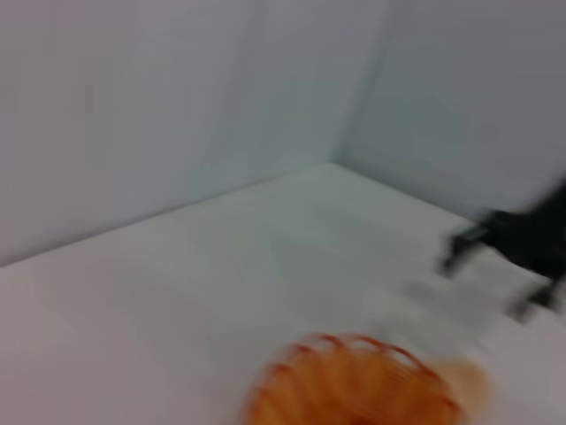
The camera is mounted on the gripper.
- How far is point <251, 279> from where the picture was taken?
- 54.7 cm
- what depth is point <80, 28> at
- 40.0 cm
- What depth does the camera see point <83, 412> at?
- 34.7 cm
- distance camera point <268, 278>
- 55.7 cm
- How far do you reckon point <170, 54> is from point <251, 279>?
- 23.1 cm
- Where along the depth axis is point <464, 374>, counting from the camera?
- 49.5 cm
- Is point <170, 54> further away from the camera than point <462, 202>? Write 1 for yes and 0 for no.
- 0
